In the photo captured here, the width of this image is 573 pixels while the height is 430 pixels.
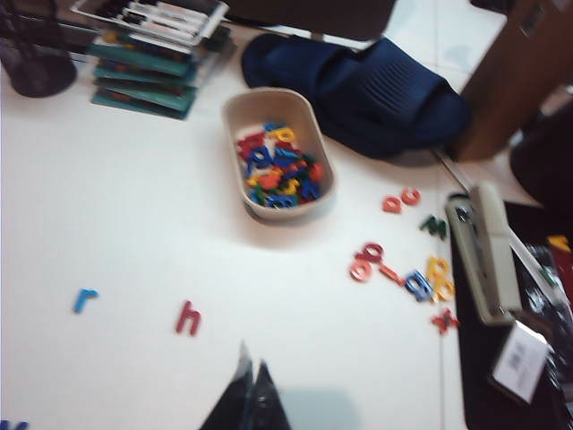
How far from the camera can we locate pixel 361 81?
0.482 metres

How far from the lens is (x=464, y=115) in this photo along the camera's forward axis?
0.497 meters

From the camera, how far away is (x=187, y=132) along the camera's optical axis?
0.537 meters

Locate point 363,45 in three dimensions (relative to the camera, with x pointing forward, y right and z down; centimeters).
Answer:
(67.1, 11.9, -27.6)

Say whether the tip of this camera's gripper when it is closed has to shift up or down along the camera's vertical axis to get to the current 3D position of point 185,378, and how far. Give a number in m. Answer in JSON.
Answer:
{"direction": "down", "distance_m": 0.114}

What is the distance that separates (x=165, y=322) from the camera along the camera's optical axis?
401 millimetres

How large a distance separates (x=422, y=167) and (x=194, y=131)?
0.308 m

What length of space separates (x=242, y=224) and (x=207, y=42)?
30.1 centimetres

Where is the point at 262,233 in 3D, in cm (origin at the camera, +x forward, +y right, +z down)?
(46.8, -3.3, 2.3)

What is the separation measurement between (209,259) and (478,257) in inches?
11.99

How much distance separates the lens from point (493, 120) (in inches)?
19.66

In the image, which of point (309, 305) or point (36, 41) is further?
point (36, 41)

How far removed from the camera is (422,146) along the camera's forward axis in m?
0.498

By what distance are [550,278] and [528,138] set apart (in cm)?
19.6

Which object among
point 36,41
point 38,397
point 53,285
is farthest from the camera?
point 36,41

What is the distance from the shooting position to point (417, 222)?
1.646 ft

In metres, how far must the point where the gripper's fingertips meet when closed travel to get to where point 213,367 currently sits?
0.314

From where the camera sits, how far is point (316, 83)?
20.85 inches

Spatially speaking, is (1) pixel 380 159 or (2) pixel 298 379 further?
(1) pixel 380 159

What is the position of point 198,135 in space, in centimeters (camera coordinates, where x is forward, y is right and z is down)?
(53.7, -12.3, -10.3)

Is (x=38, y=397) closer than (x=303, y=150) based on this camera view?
Yes

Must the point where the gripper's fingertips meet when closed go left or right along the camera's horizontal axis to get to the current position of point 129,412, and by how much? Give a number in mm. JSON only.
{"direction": "left", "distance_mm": 132}

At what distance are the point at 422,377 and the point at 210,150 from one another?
0.357m

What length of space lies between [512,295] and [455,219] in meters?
0.112

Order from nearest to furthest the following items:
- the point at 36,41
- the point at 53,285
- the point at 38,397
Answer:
the point at 38,397 → the point at 53,285 → the point at 36,41

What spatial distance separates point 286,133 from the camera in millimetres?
546

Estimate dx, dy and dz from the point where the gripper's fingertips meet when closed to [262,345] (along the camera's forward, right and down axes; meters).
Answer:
(0.305, -0.019, 0.092)
